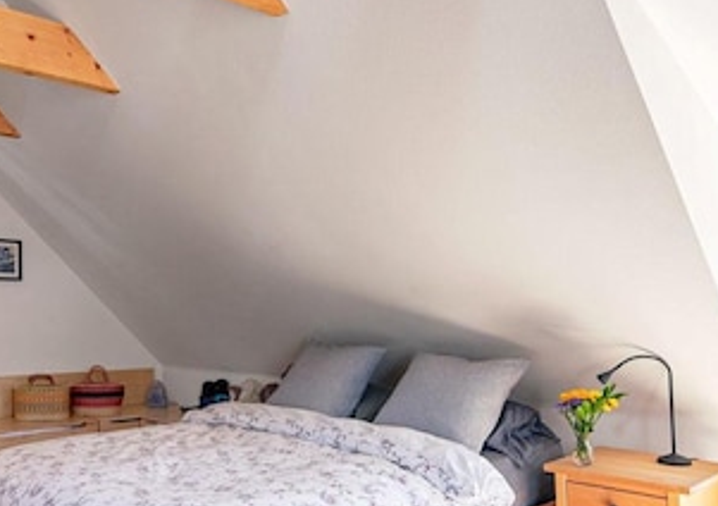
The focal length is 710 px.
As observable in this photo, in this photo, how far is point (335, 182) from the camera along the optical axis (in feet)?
9.56

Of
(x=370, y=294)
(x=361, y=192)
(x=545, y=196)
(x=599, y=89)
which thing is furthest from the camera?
(x=370, y=294)

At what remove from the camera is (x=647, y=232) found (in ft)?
7.66

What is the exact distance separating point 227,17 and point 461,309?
4.96ft

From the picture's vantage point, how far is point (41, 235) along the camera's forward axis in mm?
4901

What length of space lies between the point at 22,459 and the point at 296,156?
5.08 ft

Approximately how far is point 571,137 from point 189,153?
5.74 ft

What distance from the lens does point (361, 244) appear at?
10.3 ft

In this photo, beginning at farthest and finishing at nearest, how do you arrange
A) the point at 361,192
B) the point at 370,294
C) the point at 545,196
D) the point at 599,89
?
1. the point at 370,294
2. the point at 361,192
3. the point at 545,196
4. the point at 599,89

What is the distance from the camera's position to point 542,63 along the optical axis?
208 cm

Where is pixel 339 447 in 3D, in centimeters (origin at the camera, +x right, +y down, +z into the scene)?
(-8, 77, 272)

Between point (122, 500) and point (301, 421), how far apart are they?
1088 millimetres

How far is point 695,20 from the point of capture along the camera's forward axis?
1.99m

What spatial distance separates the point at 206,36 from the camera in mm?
2734

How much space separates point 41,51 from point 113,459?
1.69 metres

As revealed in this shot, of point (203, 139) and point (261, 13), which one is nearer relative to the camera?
point (261, 13)

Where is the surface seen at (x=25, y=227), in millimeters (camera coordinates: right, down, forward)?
(-2288, -151, 4869)

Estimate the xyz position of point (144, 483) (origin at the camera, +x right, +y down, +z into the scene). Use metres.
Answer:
(-0.68, 0.73, 2.16)

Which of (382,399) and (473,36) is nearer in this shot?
(473,36)

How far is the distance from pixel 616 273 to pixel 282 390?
1794 millimetres

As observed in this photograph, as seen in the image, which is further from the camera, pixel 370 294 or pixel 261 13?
pixel 370 294

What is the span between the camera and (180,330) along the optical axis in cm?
485

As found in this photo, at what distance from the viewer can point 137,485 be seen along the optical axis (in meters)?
2.12
